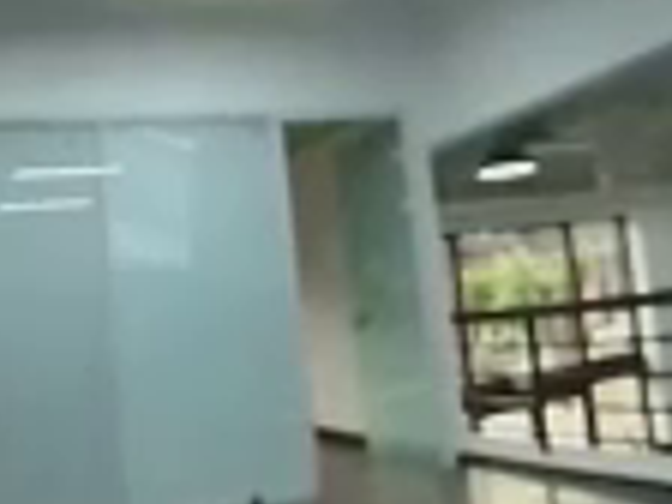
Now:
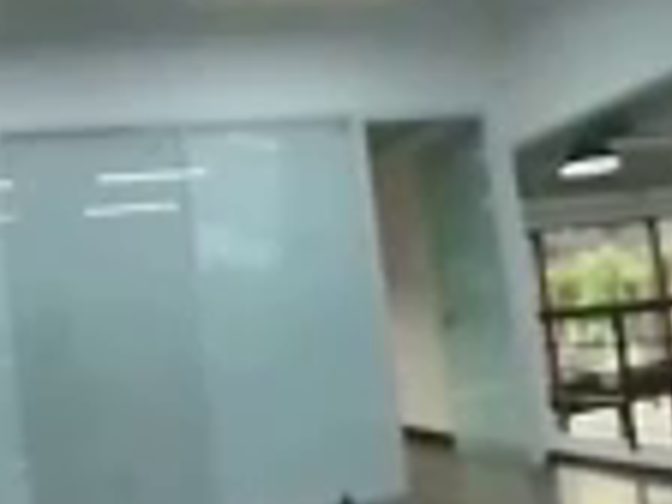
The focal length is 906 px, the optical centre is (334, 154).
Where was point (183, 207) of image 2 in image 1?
[96, 203]
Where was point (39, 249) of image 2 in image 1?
out of view
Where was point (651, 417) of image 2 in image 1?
[562, 419]
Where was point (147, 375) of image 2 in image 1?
[57, 373]
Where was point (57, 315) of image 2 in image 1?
out of view
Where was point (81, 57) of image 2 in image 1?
out of view
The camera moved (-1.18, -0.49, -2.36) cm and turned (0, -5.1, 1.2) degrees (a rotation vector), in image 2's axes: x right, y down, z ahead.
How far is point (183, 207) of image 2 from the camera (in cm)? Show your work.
Match in image 1: (96, 203)
Lens distortion: small
Without the rotation = (96, 203) rotated by (0, 5.1, -1.2) degrees = (182, 206)
Parallax in x = 182 − 183 = -1 px, too small to triangulate
Depth ≈ 477.3 cm
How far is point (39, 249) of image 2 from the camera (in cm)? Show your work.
Match in image 1: out of view, so can't triangulate
Depth ≈ 447.7 cm
